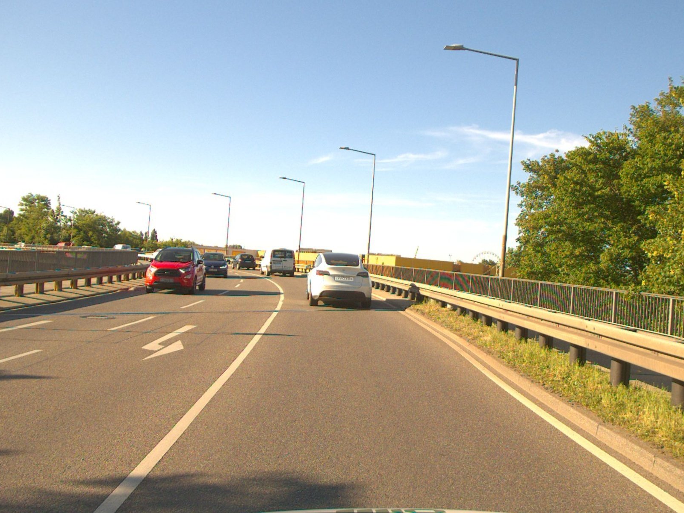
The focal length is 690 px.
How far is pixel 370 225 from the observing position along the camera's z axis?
4913cm

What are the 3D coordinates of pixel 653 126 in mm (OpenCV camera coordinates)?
(9755, -3895, 21455)

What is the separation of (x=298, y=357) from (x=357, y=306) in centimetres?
1128

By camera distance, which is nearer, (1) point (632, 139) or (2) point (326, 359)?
(2) point (326, 359)

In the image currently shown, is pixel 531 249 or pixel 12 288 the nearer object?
pixel 12 288

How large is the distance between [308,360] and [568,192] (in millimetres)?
13416

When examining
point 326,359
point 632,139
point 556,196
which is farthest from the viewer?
point 556,196

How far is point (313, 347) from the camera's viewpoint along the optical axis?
11.6m

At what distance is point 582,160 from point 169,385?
1702 centimetres

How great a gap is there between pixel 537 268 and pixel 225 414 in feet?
56.9

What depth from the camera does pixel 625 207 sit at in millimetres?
22355

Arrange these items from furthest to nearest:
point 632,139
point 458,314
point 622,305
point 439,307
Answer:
point 632,139 > point 439,307 > point 458,314 > point 622,305

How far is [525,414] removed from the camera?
6.88 m

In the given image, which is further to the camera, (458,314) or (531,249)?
(531,249)

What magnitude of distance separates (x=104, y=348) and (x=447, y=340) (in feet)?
20.3

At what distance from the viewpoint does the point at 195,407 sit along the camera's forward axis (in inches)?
278

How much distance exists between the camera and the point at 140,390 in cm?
783

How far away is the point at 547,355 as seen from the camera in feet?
31.0

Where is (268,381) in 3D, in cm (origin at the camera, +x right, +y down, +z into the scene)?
(-90, 146, 846)

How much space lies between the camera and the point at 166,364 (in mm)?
9689

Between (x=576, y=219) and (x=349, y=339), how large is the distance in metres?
11.8

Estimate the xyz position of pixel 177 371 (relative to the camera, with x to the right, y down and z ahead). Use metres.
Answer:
(-2.17, 1.45, 9.15)

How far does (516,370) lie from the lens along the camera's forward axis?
8999mm
